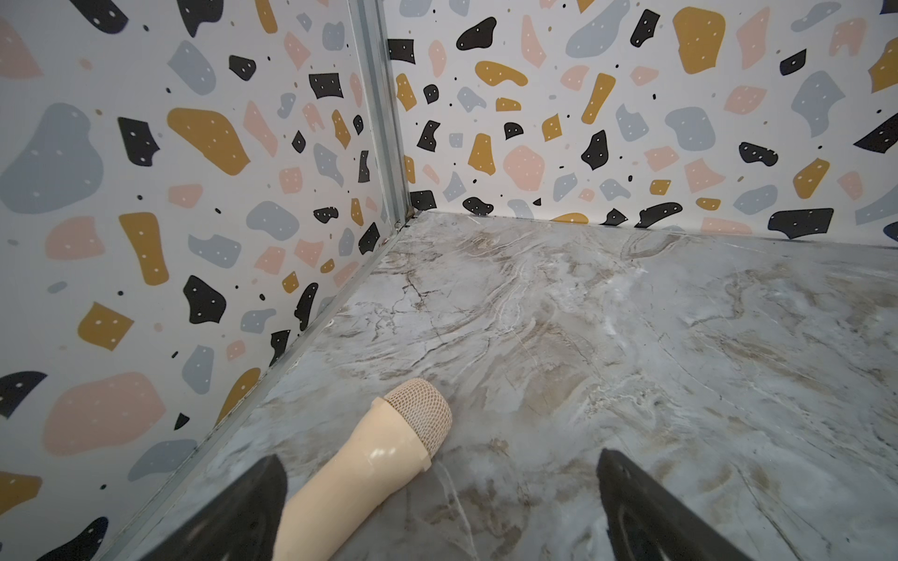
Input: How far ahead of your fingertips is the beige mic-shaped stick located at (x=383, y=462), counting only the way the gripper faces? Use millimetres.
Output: 49
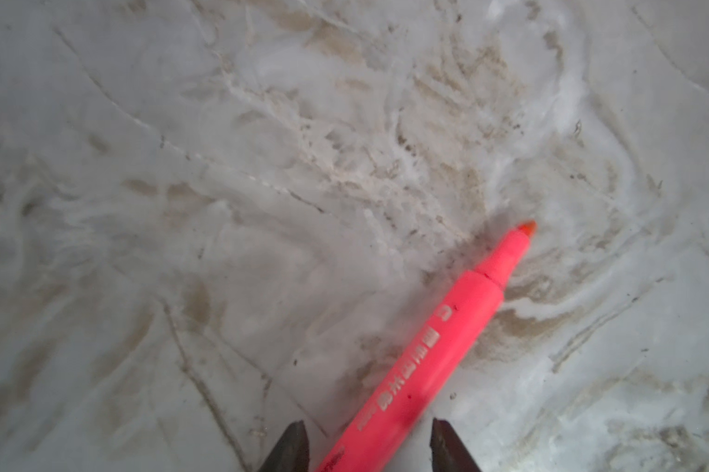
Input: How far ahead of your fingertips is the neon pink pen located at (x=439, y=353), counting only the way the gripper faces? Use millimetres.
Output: 10
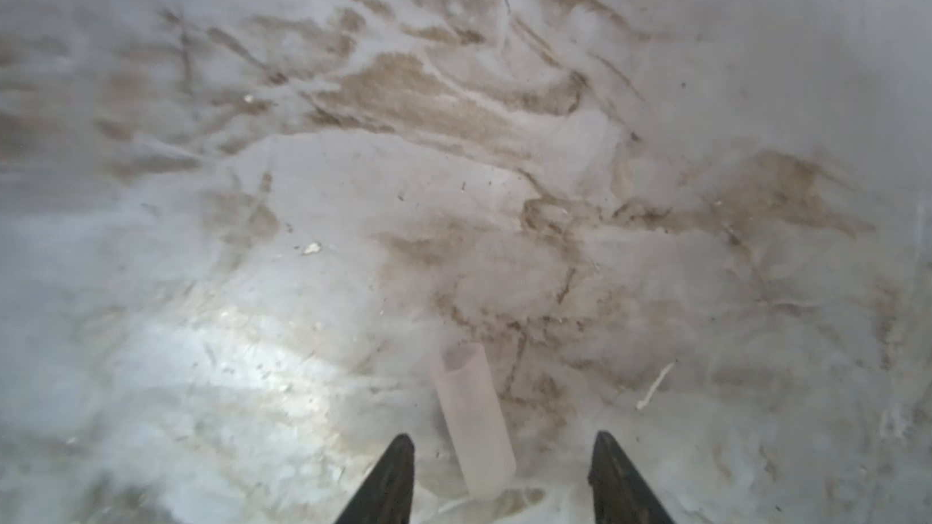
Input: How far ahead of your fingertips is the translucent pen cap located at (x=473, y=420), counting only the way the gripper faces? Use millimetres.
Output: 15
